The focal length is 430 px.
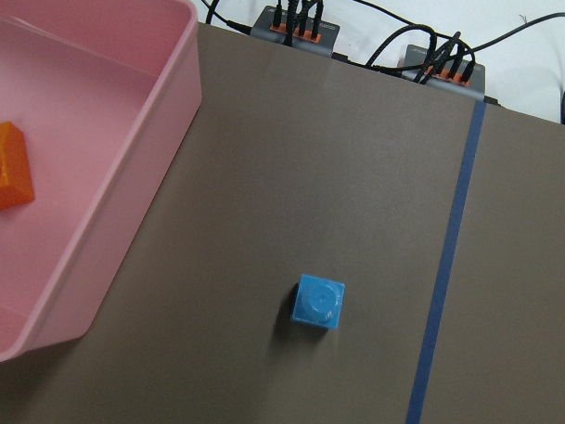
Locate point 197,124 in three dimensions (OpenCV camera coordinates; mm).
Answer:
(-73, -75, 369)

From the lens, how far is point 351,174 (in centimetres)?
36.2

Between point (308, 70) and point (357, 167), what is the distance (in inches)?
3.99

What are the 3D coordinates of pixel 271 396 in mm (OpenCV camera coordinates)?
(-8, 134, 312)

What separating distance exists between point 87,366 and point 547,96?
56.2 centimetres

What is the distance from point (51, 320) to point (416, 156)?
29.8cm

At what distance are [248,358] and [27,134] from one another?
10.16 inches

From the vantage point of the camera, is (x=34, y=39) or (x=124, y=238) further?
(x=34, y=39)

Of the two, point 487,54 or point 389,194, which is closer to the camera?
point 389,194

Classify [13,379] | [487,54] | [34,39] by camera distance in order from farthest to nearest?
1. [487,54]
2. [34,39]
3. [13,379]

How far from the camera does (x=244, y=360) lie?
31.8 centimetres

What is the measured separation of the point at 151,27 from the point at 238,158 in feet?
0.386

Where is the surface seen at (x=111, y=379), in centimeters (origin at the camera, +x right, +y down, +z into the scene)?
(-12.4, 12.1, 31.1)

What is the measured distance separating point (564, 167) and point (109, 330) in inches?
15.69

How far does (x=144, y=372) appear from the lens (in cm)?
31.3

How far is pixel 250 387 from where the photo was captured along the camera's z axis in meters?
0.313

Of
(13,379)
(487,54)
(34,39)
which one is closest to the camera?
(13,379)

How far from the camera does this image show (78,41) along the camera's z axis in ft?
1.222

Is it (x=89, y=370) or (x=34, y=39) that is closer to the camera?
(x=89, y=370)

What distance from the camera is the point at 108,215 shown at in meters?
0.265

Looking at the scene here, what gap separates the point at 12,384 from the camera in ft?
1.008

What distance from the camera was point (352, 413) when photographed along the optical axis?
0.311m

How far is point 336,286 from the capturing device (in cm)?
28.9
